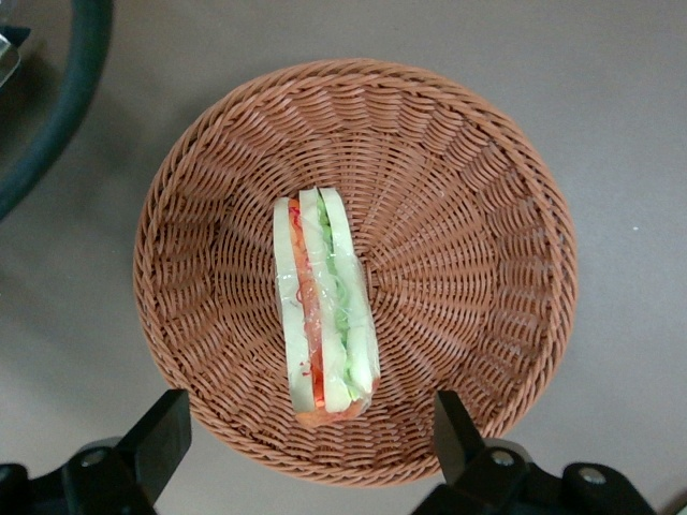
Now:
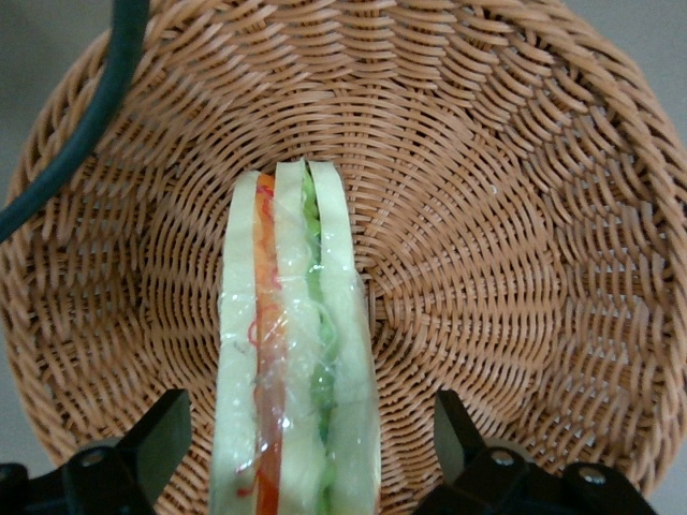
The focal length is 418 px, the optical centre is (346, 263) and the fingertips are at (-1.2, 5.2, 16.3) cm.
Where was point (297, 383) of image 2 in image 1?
[327, 318]
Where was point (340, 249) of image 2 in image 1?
[345, 243]
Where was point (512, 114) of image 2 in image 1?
[448, 145]
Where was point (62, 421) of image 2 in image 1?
[179, 368]
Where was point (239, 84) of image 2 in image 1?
[270, 142]
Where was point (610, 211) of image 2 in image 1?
[512, 203]
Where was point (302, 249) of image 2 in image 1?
[321, 245]
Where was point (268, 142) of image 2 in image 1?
[291, 176]
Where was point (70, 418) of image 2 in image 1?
[183, 366]
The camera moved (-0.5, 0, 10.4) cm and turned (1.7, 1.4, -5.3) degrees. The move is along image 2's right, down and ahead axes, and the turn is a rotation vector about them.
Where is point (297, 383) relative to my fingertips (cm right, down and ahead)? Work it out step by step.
Same point in image 1: (327, 318)
Lens distortion: small
With the camera's turn undone = (327, 318) rotated by (-1.7, -1.4, 5.3) degrees = (311, 328)
Parallax in y = 328 - 383 = -55 px
Pixels from centre = 328 - 263 = 65 px
Depth = (focal length * move down - pixels from centre * move ahead) / parallax = (418 * 0 - 65 * 10.4) / (-55) = (0 - 676) / (-55) = -676 / (-55) = 12.3 cm
Right of the camera = (x - centre x) * depth / focal length = (297 - 346) * 12.3 / 418 = -1.4 cm
Down from the camera = (y - centre y) * depth / focal length = (383 - 263) * 12.3 / 418 = 3.5 cm
Offset = (right, down, depth) - fingertips = (-1.4, 3.5, 12.3) - (-1.2, 5.2, 16.3) = (-0.2, -1.7, -4.0) cm
Between the fingers? no
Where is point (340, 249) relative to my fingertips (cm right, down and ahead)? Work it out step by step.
Same point in image 1: (345, 243)
Lens distortion: small
With the camera's turn undone = (345, 243) rotated by (-1.7, -1.4, 5.3) degrees = (336, 255)
Parallax in y = 255 - 249 = 6 px, too small to triangulate
Estimated depth ~ 15.7 cm
Right of the camera = (x - centre x) * depth / focal length = (340 - 346) * 15.7 / 418 = -0.2 cm
Down from the camera = (y - centre y) * depth / focal length = (249 - 263) * 15.7 / 418 = -0.5 cm
Offset = (right, down, depth) - fingertips = (-0.2, -0.5, 15.7) - (-1.2, 5.2, 16.3) = (1.0, -5.7, -0.6) cm
Between the fingers? no
